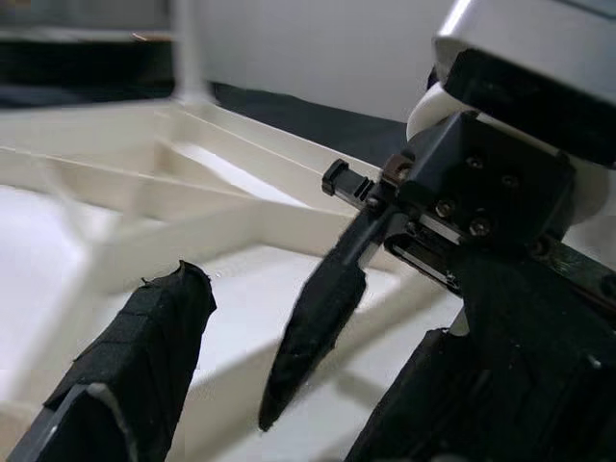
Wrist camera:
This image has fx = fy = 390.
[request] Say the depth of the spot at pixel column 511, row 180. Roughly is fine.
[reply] 10 cm
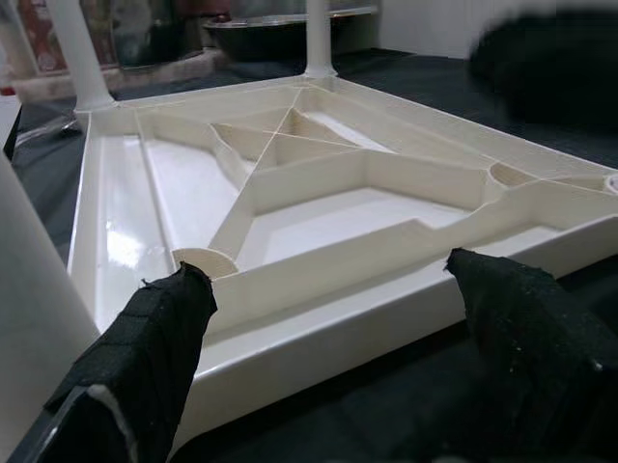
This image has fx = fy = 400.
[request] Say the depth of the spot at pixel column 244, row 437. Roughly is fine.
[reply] 13 cm
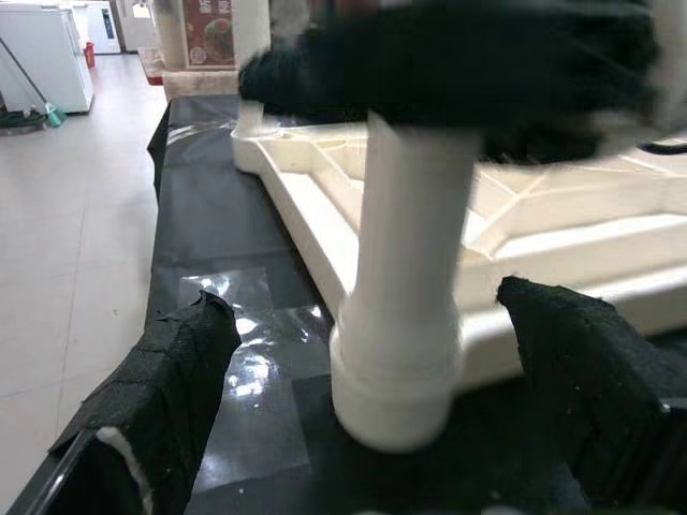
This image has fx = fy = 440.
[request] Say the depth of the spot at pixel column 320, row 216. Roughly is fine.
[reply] 34 cm
